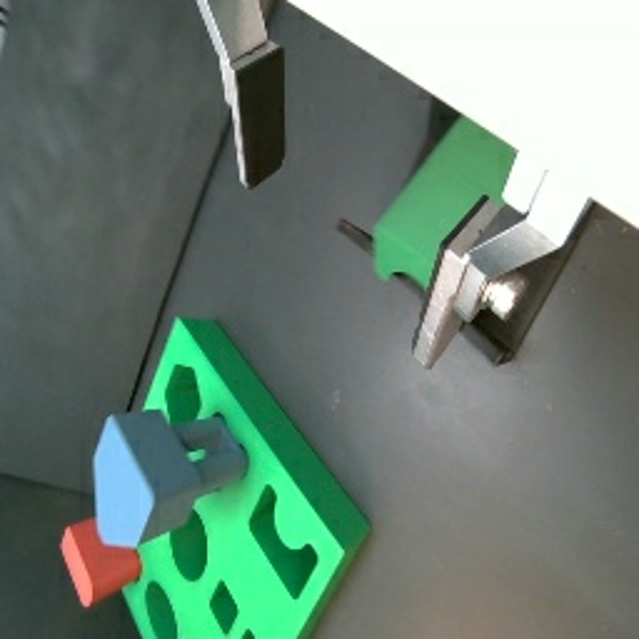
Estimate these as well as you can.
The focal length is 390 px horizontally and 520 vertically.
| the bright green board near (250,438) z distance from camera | 332 millimeters. |
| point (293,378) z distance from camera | 371 millimeters. |
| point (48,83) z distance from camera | 379 millimeters. |
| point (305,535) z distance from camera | 300 millimeters. |
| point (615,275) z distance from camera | 244 millimeters. |
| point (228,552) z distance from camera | 341 millimeters. |
